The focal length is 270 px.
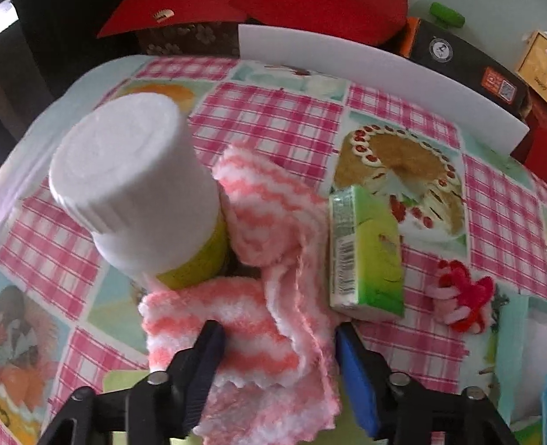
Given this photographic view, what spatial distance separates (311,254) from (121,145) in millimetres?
85

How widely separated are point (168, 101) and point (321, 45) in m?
0.279

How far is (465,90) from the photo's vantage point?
0.777 ft

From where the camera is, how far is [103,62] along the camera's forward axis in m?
0.398

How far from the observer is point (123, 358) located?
0.409 feet

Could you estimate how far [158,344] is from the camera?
0.109 meters

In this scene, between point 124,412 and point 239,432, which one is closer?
point 124,412

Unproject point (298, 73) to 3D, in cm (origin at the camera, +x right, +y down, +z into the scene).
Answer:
(2.5, -15.8, 25.4)

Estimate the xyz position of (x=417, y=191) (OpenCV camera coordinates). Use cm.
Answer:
(11.0, -2.6, 18.7)

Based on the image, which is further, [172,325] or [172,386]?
[172,325]

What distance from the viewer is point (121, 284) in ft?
0.485

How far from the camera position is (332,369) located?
0.097 metres

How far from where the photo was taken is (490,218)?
17.8cm

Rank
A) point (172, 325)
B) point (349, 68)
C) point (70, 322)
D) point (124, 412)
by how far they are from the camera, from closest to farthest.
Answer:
point (124, 412), point (172, 325), point (70, 322), point (349, 68)

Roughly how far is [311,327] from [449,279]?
0.094 metres

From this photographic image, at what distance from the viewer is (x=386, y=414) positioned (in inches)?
2.33

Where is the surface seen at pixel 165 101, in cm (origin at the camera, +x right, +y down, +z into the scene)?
(-3.5, -4.1, 7.8)

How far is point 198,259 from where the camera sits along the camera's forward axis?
0.108 m

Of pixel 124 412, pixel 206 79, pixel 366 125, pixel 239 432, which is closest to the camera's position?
pixel 124 412

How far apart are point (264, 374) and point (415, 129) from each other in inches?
9.41

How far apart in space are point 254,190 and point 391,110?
0.175 m

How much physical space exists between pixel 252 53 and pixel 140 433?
0.387m

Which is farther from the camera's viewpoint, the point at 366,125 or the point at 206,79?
the point at 206,79
